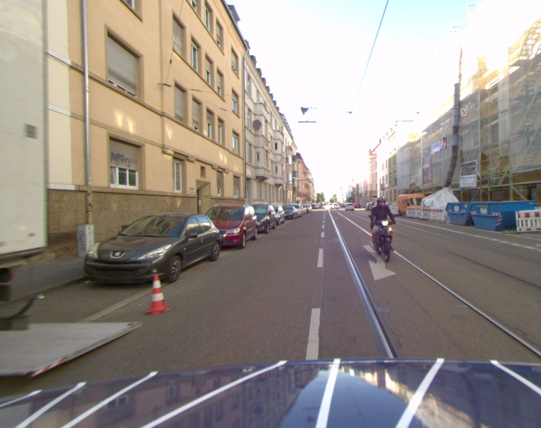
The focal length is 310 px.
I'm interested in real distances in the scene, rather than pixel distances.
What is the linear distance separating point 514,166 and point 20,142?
77.4 feet

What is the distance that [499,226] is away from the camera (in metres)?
13.4

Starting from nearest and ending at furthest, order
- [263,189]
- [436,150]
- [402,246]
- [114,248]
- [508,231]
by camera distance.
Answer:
1. [114,248]
2. [402,246]
3. [508,231]
4. [436,150]
5. [263,189]

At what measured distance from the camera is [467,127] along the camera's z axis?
20.5 meters

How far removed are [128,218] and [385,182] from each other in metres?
59.0

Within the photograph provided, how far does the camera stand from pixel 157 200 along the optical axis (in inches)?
558

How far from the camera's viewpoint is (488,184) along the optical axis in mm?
17750

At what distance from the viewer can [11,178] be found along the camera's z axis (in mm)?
2926

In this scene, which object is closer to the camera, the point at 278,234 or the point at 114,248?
the point at 114,248

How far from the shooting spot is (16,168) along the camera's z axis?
296cm

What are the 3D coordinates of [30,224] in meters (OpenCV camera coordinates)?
(-1.93, 0.08, 3.07)

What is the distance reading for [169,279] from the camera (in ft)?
23.0

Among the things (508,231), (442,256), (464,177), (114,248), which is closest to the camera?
(114,248)

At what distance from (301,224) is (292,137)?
40492 mm

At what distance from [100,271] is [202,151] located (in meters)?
12.6

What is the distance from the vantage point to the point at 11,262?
9.67 feet

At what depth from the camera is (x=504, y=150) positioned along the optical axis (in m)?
18.5

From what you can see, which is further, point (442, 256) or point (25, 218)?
point (442, 256)

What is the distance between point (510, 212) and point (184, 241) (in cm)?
1466

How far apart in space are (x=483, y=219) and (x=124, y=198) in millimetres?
16957

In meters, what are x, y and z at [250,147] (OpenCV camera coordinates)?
(-1.58, -6.35, 30.05)

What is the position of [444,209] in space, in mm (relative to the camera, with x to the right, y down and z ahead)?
(12688, -313, 20128)

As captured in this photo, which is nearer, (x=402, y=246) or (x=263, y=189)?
(x=402, y=246)
